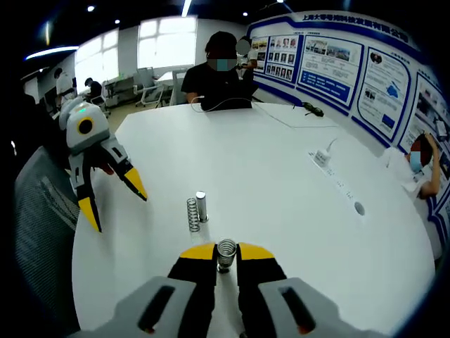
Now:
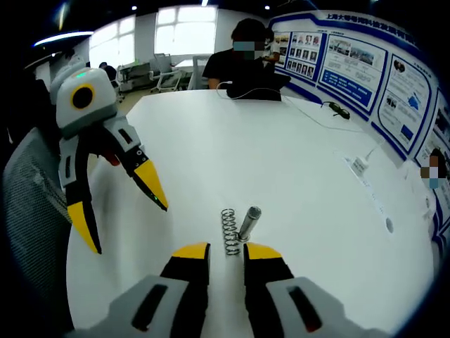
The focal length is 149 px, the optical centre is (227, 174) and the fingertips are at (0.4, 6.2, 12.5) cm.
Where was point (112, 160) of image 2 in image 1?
[108, 171]
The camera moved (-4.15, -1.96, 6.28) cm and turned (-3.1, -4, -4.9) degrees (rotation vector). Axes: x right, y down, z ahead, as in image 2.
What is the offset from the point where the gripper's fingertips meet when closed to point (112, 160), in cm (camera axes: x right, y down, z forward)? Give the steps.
Match in image 1: (108, 171)
Lens distortion: too large to triangulate
Estimated depth ≈ 15.7 cm
Right of the camera ≈ -15.6 cm
Down from the camera ≈ -1.8 cm
From the fingertips = (right, down, depth) - fingertips = (-15.6, -1.8, 15.7) - (0.4, 6.2, 12.5) = (-16.0, -8.0, 3.2) cm
Is that point where the fingertips would close? no
